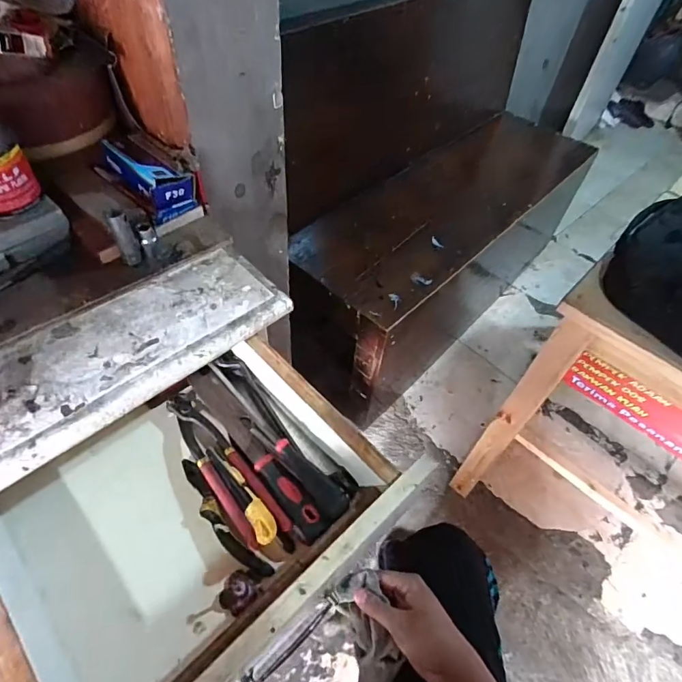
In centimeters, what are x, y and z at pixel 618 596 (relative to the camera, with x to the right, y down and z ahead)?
(70.0, 64.3, 109.2)

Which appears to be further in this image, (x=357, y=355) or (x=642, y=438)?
(x=642, y=438)

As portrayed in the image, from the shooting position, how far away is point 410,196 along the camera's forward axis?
1184mm

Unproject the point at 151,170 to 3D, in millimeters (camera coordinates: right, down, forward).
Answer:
(-230, -207, 526)

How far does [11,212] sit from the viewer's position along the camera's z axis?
0.496 m

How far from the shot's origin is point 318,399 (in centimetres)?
49.2

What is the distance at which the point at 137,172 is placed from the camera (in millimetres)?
531

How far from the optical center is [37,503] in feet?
1.554

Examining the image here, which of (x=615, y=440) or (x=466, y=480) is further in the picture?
(x=615, y=440)

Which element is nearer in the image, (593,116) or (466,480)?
(466,480)

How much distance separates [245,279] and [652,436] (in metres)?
1.270

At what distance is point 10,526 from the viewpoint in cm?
45.5

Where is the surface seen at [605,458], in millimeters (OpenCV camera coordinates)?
(814, 361, 1332)

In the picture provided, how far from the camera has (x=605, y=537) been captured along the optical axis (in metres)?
1.173

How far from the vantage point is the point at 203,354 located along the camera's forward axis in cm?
46.9

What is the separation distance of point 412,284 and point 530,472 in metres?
0.671

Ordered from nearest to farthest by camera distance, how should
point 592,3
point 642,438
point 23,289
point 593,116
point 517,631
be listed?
point 23,289
point 517,631
point 642,438
point 592,3
point 593,116

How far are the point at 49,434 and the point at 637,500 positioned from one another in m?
1.446

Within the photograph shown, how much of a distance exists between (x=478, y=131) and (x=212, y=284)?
4.724 ft

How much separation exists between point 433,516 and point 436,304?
2.194 feet

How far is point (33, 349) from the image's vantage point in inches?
17.86

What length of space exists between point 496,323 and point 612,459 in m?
0.666

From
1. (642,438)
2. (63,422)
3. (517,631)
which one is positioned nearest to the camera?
(63,422)
